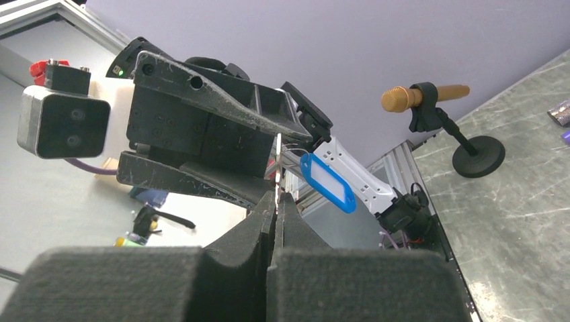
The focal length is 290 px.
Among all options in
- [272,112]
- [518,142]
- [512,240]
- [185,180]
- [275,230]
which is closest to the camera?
[275,230]

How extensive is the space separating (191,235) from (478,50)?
2.646 meters

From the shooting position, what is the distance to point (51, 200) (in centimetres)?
233.4

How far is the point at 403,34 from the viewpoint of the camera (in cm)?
69.2

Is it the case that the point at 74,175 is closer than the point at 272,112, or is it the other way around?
the point at 272,112

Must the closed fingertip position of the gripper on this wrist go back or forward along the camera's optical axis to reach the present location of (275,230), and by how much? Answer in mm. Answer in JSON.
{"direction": "back", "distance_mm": 54}

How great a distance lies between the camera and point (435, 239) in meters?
0.645

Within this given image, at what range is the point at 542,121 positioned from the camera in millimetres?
609

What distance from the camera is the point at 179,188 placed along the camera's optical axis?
188 mm

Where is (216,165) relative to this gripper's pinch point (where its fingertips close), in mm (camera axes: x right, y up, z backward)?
(-45, 15, -52)

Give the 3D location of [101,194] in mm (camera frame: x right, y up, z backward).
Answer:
(-1698, -312, -2606)

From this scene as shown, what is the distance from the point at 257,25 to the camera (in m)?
0.705

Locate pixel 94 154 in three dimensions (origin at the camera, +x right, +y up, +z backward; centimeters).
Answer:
(-13.6, 0.3, -20.0)

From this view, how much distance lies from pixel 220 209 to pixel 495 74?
2.786m

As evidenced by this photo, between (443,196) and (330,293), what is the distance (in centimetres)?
76.0

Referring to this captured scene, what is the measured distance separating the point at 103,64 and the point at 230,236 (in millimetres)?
3680

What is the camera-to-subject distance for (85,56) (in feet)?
9.637

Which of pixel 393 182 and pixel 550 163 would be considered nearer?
pixel 550 163

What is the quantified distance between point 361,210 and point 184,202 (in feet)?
7.861

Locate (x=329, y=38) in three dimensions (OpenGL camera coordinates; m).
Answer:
(0.095, 0.297, -0.711)

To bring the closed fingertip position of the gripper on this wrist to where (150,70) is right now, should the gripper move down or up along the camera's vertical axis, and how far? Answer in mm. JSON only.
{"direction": "up", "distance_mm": 74}

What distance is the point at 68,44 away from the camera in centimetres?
290.0

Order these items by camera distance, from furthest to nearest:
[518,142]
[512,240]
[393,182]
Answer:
[393,182] → [518,142] → [512,240]

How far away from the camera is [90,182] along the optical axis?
260.4 centimetres

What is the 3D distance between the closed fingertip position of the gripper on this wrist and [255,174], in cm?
6.2

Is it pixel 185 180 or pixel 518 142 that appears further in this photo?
pixel 518 142

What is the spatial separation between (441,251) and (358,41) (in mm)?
520
